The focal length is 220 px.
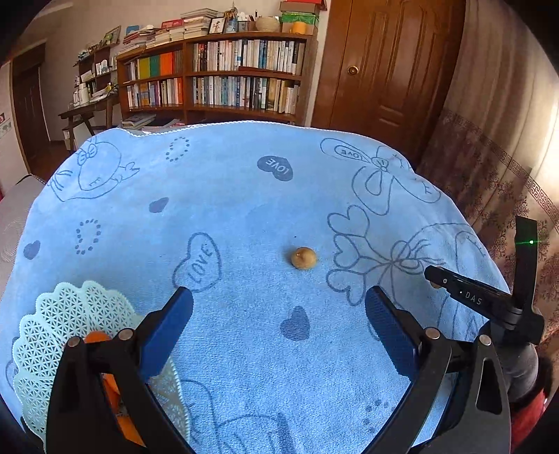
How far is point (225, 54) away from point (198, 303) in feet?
4.764

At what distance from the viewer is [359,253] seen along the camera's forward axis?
0.273 m

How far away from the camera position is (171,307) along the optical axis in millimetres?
89

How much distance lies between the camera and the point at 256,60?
100.2 centimetres

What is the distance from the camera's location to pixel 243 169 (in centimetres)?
36.9

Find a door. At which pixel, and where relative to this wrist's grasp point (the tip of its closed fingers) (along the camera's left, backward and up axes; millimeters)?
(388,63), offset (-693, -775, 1068)

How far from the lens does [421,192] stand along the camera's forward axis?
395 mm

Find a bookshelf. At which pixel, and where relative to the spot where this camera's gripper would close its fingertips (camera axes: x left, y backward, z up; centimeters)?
(217,84), offset (40.2, -103.4, 100.3)

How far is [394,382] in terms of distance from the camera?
0.514 ft

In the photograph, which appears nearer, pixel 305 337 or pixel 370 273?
pixel 305 337

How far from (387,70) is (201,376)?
5.165ft

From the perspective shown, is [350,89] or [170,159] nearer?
[170,159]

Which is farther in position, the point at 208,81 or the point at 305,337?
the point at 208,81

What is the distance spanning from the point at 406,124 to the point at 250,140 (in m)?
1.268

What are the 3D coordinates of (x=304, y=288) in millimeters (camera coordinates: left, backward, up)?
(-30, -232, -66)

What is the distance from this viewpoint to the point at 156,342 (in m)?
0.069

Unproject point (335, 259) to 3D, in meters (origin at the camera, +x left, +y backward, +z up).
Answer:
(-0.074, -0.263, -0.039)

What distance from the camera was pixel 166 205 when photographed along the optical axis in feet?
0.942

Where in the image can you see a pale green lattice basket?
(63, 314)

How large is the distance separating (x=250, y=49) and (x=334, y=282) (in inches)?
54.00

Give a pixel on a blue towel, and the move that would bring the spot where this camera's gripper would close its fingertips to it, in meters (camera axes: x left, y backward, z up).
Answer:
(245, 210), offset (0.045, -0.169, 0.061)
